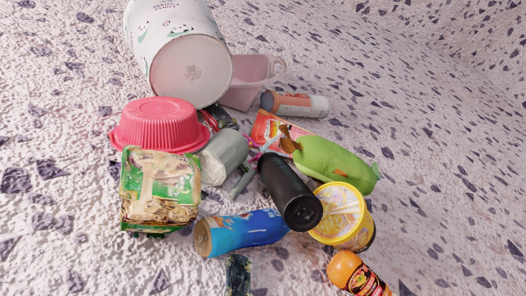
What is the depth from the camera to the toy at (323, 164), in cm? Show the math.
Edges: (279, 141), (379, 180)
Real size parallel to the image plane ~ 22.5 cm
Size in pixels = sqrt((379 - 279)**2 + (180 - 141)**2) = 107 px
Focal length ~ 380 px
Distance from the camera = focal length * real size / size in pixels = 380 * 22.5 / 107 = 79.9 cm
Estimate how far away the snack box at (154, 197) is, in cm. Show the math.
Edges: (159, 151), (159, 237)
Real size parallel to the image plane ~ 13.4 cm
Size in pixels = 237 - 151 = 86 px
Distance from the camera = focal length * real size / size in pixels = 380 * 13.4 / 86 = 59.2 cm
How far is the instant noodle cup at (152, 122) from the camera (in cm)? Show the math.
Edges: (108, 133), (209, 138)
Real size parallel to the image plane ~ 19.6 cm
Size in pixels = sqrt((209 - 108)**2 + (138 - 133)**2) = 101 px
Distance from the camera = focal length * real size / size in pixels = 380 * 19.6 / 101 = 73.7 cm
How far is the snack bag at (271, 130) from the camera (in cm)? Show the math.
Edges: (259, 108), (316, 135)
Real size parallel to the image plane ~ 15.7 cm
Size in pixels = sqrt((316 - 259)**2 + (135 - 108)**2) = 63 px
Distance from the camera = focal length * real size / size in pixels = 380 * 15.7 / 63 = 94.7 cm
